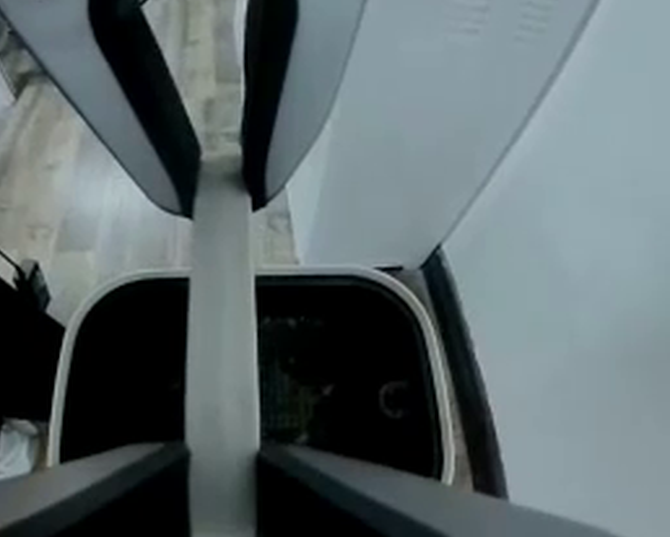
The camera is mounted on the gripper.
What is the distance between the camera and the surface at 276,68?
(A) 45mm
(B) 98mm
(C) 31mm
(D) 67mm
B
Is the surface at 123,203 nearer the camera than the surface at 463,110 is?
(A) Yes
(B) No
B
Please tell me the depth of the surface at 494,182 as seen from the camera.
(A) 638mm
(B) 423mm
A
